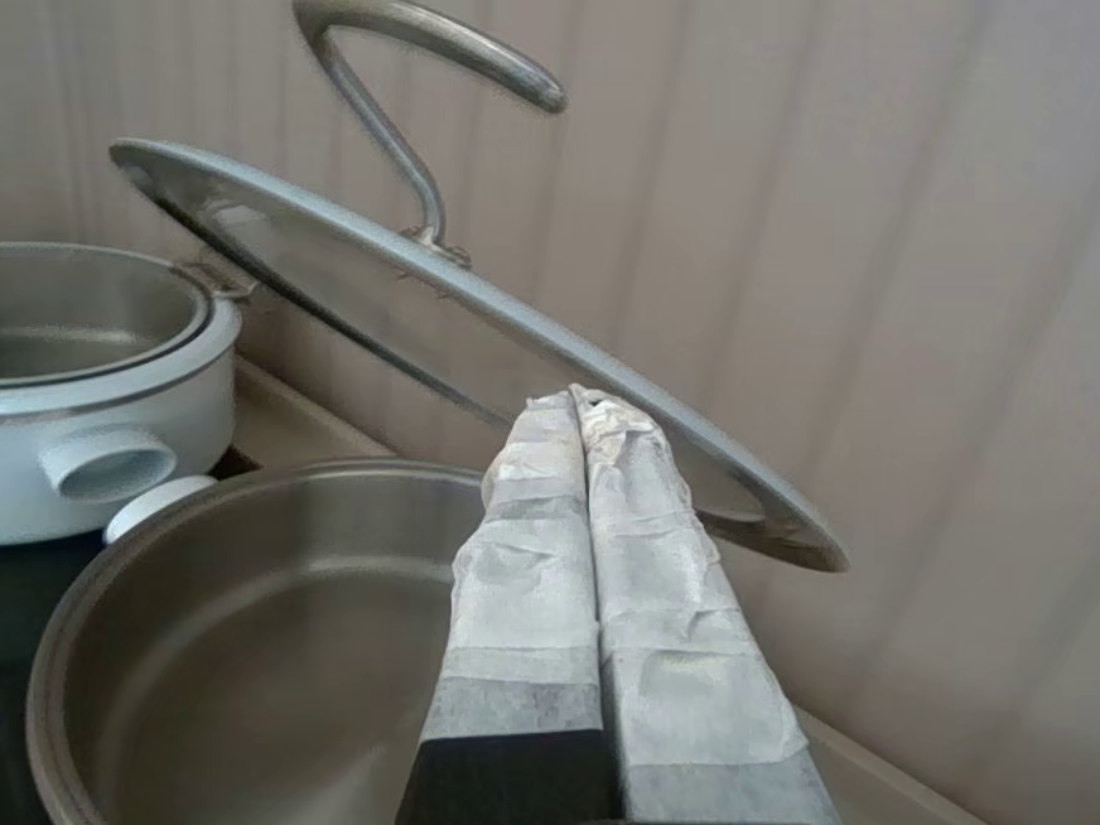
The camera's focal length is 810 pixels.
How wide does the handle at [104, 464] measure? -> 4.9 centimetres
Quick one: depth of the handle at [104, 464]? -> 54.9 centimetres
